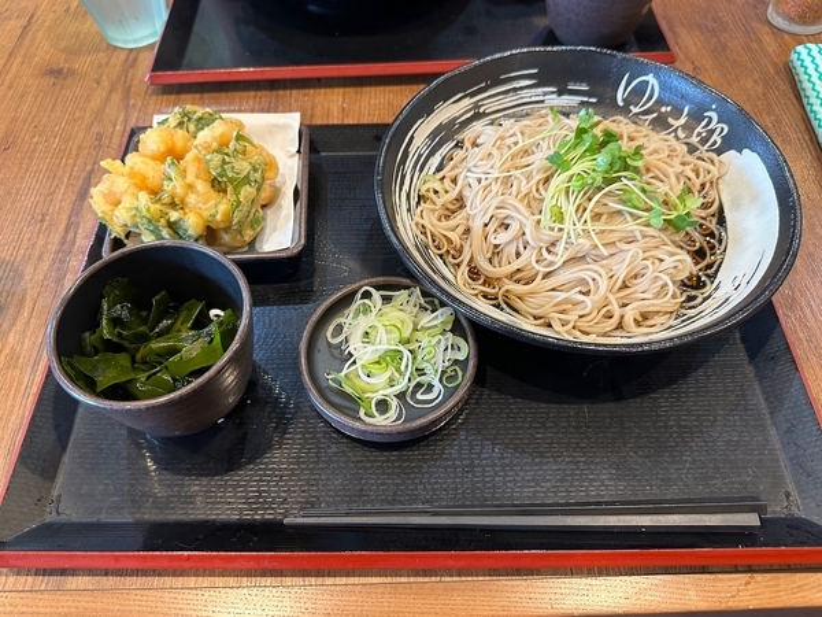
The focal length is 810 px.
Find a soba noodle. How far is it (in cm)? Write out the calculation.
Location: (578, 242)
Endpoints: (422, 200), (718, 258)
Size in pixels = sqrt((718 - 422)^2 + (258 - 200)^2) = 302 px
Real size ≈ 17.2 cm
Distance from the camera = focal length * real size / size in pixels = 810 * 17.2 / 302 = 46.1 cm
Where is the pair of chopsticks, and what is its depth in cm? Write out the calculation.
Location: (551, 518)
Endpoints: (284, 523), (765, 510)
Size in pixels = sqrt((765 - 284)^2 + (523 - 510)^2) = 481 px
Real size ≈ 22.3 cm
Distance from the camera = focal length * real size / size in pixels = 810 * 22.3 / 481 = 37.6 cm
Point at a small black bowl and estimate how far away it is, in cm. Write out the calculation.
Location: (184, 287)
Endpoints: (93, 265), (236, 402)
Size in pixels = sqrt((236 - 93)^2 + (402 - 265)^2) = 198 px
Real size ≈ 9.5 cm
Distance from the camera = focal length * real size / size in pixels = 810 * 9.5 / 198 = 38.9 cm
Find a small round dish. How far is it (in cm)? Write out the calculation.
Location: (336, 359)
Endpoints: (302, 340), (456, 410)
Size in pixels = sqrt((456 - 302)^2 + (410 - 340)^2) = 169 px
Real size ≈ 8.4 cm
Distance from the camera = focal length * real size / size in pixels = 810 * 8.4 / 169 = 40.3 cm
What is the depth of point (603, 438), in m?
0.406
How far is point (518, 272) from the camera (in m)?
0.460
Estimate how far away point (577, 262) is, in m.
0.463
